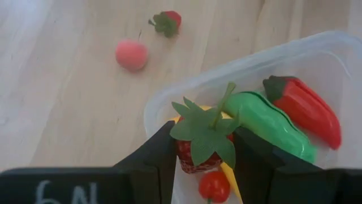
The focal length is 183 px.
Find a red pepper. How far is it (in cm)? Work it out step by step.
Position in the image: (306, 110)
Opposite edges: (270, 77), (341, 139)
Apparent size = sqrt((341 - 270)^2 + (139 - 77)^2) = 94 px
True size ≈ 8.0 cm
Distance from the camera = focal length * true size / apparent size = 183 * 8.0 / 94 = 15.6 cm
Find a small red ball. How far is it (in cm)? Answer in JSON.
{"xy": [213, 186], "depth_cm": 14.8}
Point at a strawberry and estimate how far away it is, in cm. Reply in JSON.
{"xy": [199, 153], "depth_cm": 8.1}
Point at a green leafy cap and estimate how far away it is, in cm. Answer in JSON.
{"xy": [206, 130], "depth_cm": 8.6}
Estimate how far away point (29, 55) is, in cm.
19.7
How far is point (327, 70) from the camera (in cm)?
18.6
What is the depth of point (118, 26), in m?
0.201
